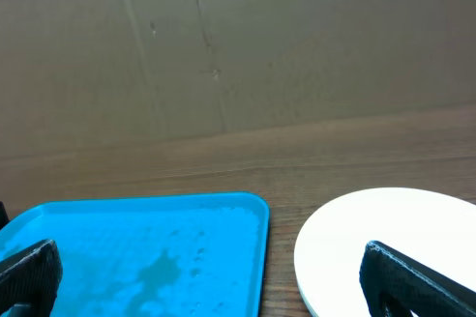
Q: How far does the hand need to go straight ahead to be even with the turquoise tray at (163, 254)? I need it in inches.
A: 8.2in
Q: Sideways move to line up with the turquoise tray at (163, 254), please. I need it in inches.
A: left by 2.1in
